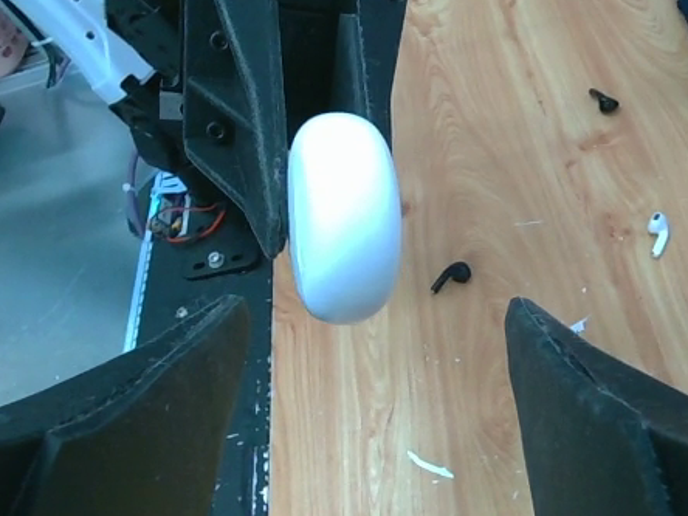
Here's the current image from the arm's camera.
Going by the photo, to move the white earbud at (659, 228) to where the white charging case at (346, 217) is, would you go right or left?
1. left 2. right
1. left
Moving the white earbud so it sits at the white charging case at (346, 217): farther from the camera, or closer to the camera?
1. closer 2. farther
1. closer
